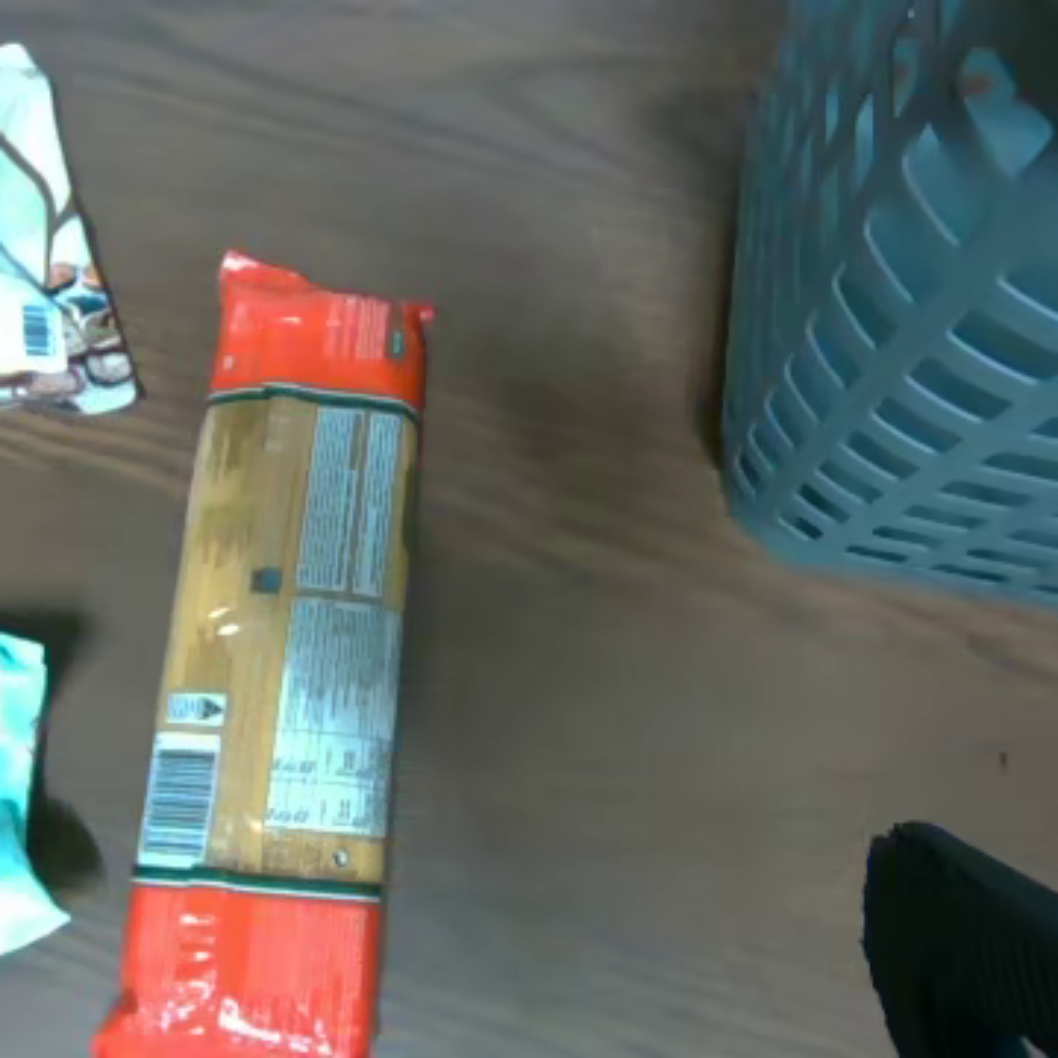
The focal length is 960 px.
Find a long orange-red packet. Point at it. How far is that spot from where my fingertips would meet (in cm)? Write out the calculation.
Where the fingertips would meet: pixel (398, 868), depth ~ 9.5 cm
Long orange-red packet: pixel (257, 912), depth ~ 30.8 cm
Ahead = object depth - fingertip depth = 30.8 - 9.5 = 21.3 cm
Right of the fingertips ~ -4.8 cm
Down from the fingertips ~ 9.0 cm
Distance = sqrt(ahead**2 + right**2 + down**2) = sqrt(21.3**2 + (-4.8)**2 + 9.0**2) = 23.6 cm
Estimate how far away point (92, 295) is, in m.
0.416
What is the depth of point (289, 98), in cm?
47.4
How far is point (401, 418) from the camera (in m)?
0.378
